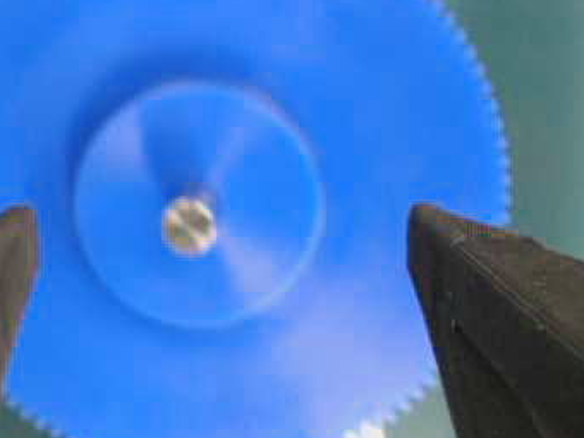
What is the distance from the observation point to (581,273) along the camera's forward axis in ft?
0.403

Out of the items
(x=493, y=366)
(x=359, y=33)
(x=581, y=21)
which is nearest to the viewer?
(x=493, y=366)

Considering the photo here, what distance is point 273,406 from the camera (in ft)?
0.931

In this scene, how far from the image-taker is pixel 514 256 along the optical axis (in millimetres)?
130

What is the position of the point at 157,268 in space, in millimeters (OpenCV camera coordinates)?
(-33, 12, 266)

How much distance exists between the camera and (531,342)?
110 mm

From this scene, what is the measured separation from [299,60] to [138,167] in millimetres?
46

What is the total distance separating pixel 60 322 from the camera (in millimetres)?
278

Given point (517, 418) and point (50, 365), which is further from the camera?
point (50, 365)

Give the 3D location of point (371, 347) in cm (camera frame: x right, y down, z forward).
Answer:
(2.0, 3.3, 27.9)

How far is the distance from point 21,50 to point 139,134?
0.120 ft

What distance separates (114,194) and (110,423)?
0.064m

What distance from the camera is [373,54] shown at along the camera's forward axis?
26.1 centimetres

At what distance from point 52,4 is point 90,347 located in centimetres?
8.7

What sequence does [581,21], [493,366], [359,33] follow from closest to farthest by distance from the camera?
[493,366] → [359,33] → [581,21]

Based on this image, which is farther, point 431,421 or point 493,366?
point 431,421

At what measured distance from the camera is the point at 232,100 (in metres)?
0.258

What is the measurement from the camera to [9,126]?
10.52 inches

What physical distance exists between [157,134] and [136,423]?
7.8cm

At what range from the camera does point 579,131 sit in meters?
0.318

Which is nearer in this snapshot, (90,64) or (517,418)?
(517,418)

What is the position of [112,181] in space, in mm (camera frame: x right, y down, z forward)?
(-43, -9, 262)

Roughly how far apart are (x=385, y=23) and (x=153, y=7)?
0.056 meters
